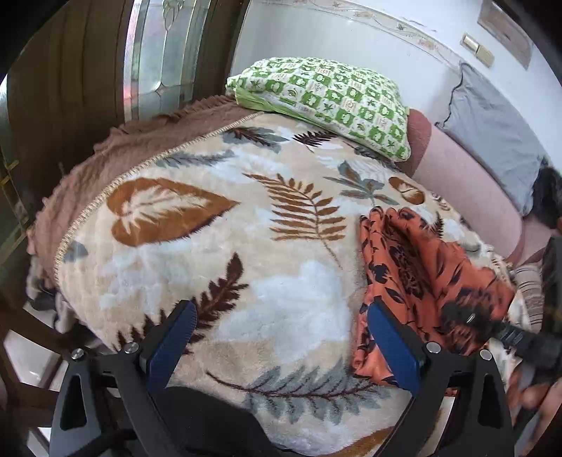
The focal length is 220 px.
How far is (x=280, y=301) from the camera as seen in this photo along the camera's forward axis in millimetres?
196

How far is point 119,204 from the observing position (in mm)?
209

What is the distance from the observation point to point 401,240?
28.1 cm

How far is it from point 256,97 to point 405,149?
0.423 meters

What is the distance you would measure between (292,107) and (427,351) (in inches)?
21.68

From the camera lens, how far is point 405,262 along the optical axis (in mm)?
258

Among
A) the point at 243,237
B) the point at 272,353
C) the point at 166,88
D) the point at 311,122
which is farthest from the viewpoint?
the point at 166,88

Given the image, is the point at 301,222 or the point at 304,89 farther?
the point at 304,89

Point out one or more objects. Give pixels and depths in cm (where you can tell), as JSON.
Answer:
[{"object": "orange cloth", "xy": [422, 274], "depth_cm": 25.9}, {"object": "pink bolster", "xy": [467, 183]}, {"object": "green-and-white pillow", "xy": [323, 102], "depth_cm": 44.5}, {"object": "brown fringed cover", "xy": [141, 137], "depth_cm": 28.5}, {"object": "grey cushion", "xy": [492, 141]}, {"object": "leaf-print blanket", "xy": [197, 253], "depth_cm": 20.6}]

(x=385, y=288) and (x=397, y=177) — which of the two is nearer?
(x=385, y=288)

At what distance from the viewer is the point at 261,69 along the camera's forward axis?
43.9cm

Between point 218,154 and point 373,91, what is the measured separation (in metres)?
0.460

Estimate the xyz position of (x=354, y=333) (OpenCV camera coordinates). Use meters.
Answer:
(0.075, 0.094, 0.196)

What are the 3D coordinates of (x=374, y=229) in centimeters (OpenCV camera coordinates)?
(12.8, -1.5, 27.4)

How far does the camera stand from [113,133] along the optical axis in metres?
0.261

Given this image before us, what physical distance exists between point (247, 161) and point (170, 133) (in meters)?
0.166

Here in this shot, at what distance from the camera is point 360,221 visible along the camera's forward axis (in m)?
0.319

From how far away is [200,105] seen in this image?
0.433m
